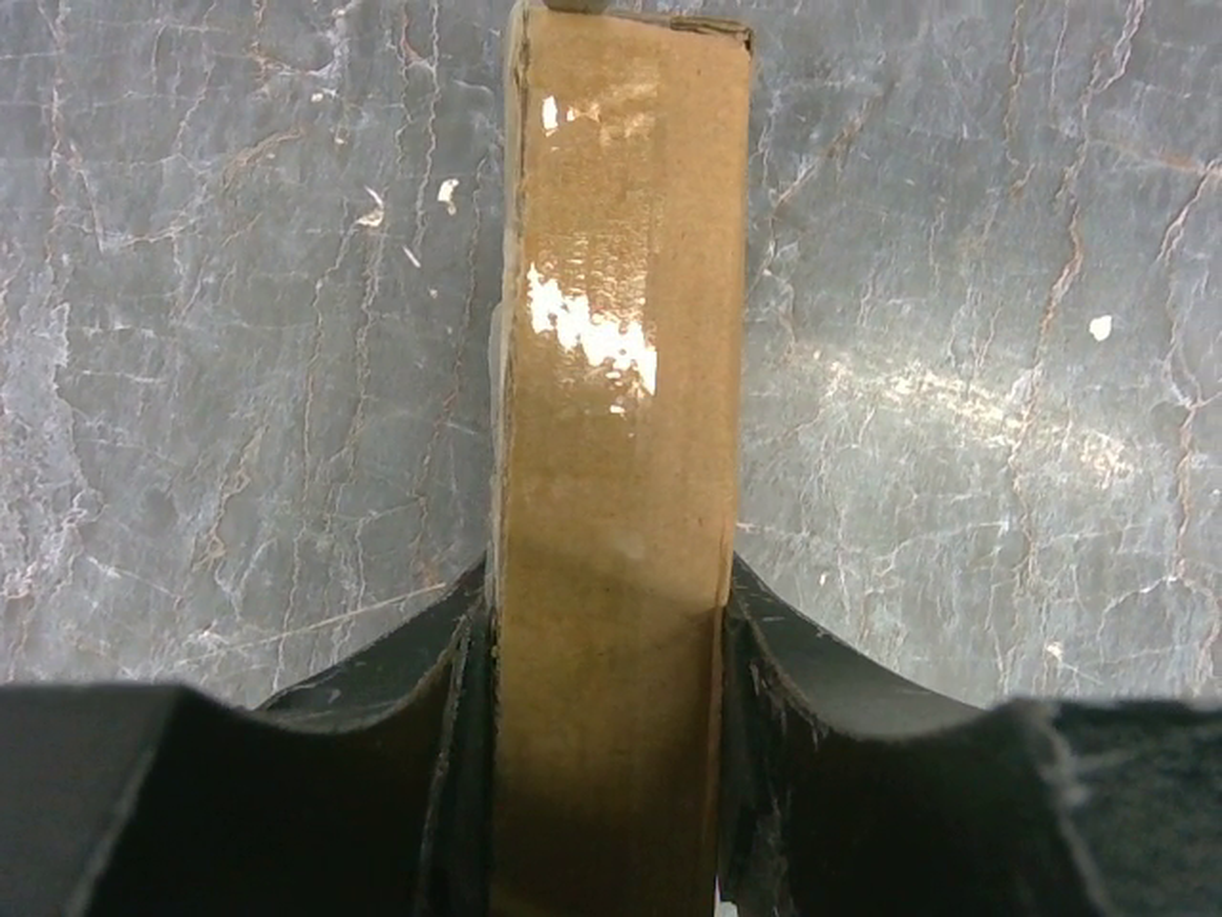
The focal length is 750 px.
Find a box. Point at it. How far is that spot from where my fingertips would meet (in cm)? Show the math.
Where the fingertips would meet: at (610, 558), depth ≈ 14.9 cm
Box: at (625, 138), depth ≈ 9.9 cm
Forward = object depth - fingertip depth = 9.9 - 14.9 = -5.0 cm
Right of the fingertips ≈ 0.3 cm
Down from the fingertips ≈ -6.2 cm
Total distance = √(forward² + right² + down²) = √((-5.0)² + 0.3² + (-6.2)²) = 8.0 cm
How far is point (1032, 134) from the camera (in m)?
0.223
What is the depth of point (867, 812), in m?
0.053
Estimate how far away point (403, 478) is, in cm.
23.4
